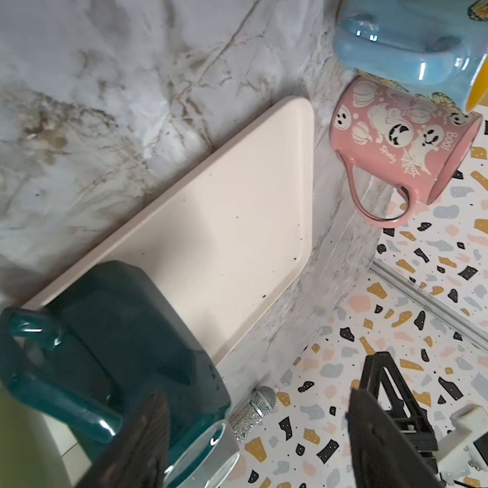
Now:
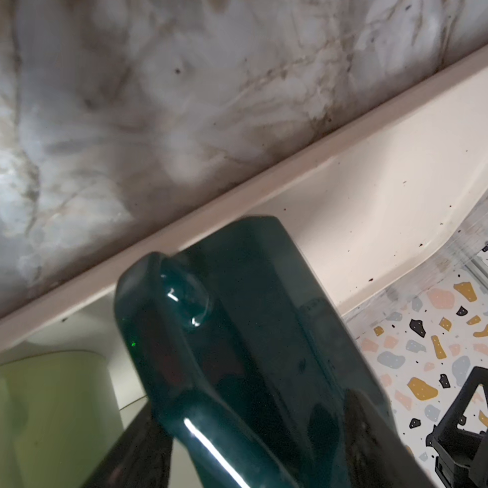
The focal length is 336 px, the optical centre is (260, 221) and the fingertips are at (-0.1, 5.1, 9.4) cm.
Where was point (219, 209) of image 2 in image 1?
[82, 262]
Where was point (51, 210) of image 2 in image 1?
out of view
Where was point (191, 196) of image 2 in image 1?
[67, 257]
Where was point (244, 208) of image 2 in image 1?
[95, 259]
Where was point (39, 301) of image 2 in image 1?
out of view
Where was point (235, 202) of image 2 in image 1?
[91, 257]
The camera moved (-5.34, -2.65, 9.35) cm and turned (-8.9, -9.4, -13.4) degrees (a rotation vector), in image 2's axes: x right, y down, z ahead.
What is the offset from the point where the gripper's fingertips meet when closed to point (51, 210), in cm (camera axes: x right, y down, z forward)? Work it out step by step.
Match in image 1: out of view, so can't triangulate
Estimated depth ≈ 9.4 cm
Right of the camera = (x - centre x) * depth / focal length = (51 - 260) * 9.4 / 336 = -5.8 cm
Down from the camera = (y - centre y) * depth / focal length = (210 - 221) * 9.4 / 336 = -0.3 cm
Offset = (right, down, depth) - fingertips = (-5.8, -0.3, 9.4) - (-0.1, 5.1, 9.4) = (-5.7, -5.4, 0.0) cm
Between the fingers? no
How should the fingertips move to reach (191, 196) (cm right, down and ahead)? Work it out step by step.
Match in image 1: (67, 257)
Lens distortion: small
Corrected for the turn = (67, 257) rotated by (8.9, 9.4, 13.4) degrees = (137, 168)
Parallax in x = 137 - 191 = -54 px
Pixels from centre = 137 - 260 = -123 px
Depth = (focal length * move right - pixels from centre * move ahead) / parallax = (336 * (-5.34) - (-123) * 9.35) / (-54) = (-1794.24 - (-1150.05)) / (-54) = -644.19 / (-54) = 11.9 cm
Right of the camera = (x - centre x) * depth / focal length = (191 - 260) * 11.9 / 336 = -2.4 cm
Down from the camera = (y - centre y) * depth / focal length = (196 - 221) * 11.9 / 336 = -0.9 cm
Offset = (right, down, depth) - fingertips = (-2.4, -0.9, 11.9) - (-0.1, 5.1, 9.4) = (-2.3, -6.0, 2.5) cm
Between the fingers? no
